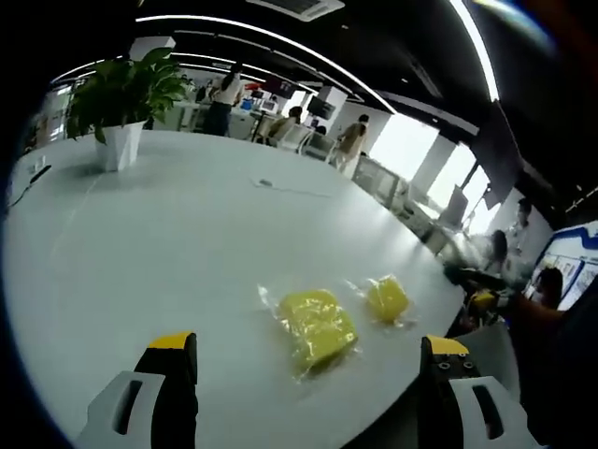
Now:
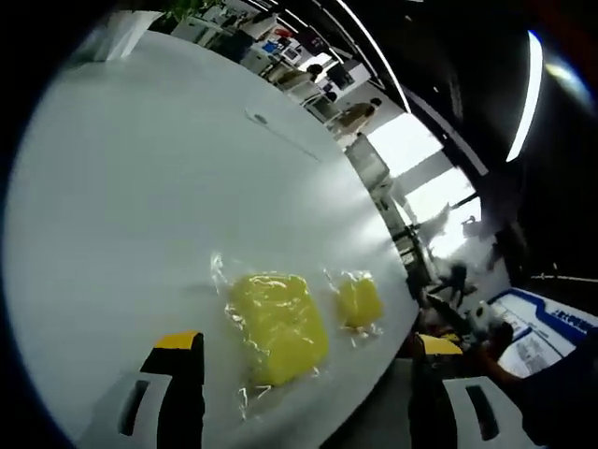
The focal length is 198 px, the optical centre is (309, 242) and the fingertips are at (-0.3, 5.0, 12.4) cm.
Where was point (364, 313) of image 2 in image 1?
[391, 308]
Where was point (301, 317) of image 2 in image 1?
[331, 315]
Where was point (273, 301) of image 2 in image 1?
[307, 308]
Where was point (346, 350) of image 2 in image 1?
[380, 338]
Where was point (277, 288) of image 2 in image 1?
[310, 299]
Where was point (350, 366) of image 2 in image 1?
[389, 351]
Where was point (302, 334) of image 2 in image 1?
[333, 326]
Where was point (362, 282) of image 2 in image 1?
[384, 283]
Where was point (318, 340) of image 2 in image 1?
[347, 328]
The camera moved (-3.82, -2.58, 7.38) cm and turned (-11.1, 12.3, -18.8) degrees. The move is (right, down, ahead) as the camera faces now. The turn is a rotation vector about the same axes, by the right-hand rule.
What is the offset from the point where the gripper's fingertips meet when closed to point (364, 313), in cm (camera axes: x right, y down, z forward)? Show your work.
Same point in image 1: (391, 308)
Lens distortion: too large to triangulate
Estimated depth ~ 27.3 cm
Right of the camera ~ 8.3 cm
Down from the camera ~ 10.6 cm
From the fingertips = (right, down, depth) - fingertips = (8.3, 10.6, 27.3) - (-0.3, 5.0, 12.4) = (8.6, 5.6, 14.9) cm
If I closed now, would that point be between the fingertips? no
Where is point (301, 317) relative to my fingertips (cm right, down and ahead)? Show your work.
Same point in image 1: (331, 315)
Lens distortion: small
Without the rotation = (331, 315) rotated by (11.1, -12.3, 18.8) degrees = (271, 271)
Disparity in y = 271 - 317 = -46 px
Pixels from centre = 271 - 242 = 29 px
Depth = (focal length * move down - pixels from centre * move ahead) / disparity = (198 * (-2.58) - 29 * 7.38) / (-46) = (-510.84 - 214.02) / (-46) = -724.86 / (-46) = 15.8 cm
Right of the camera ~ -0.7 cm
Down from the camera ~ 6.3 cm
From the fingertips = (right, down, depth) - fingertips = (-0.7, 6.3, 15.8) - (-0.3, 5.0, 12.4) = (-0.4, 1.3, 3.4) cm
If I closed now, would that point be between the fingertips? no
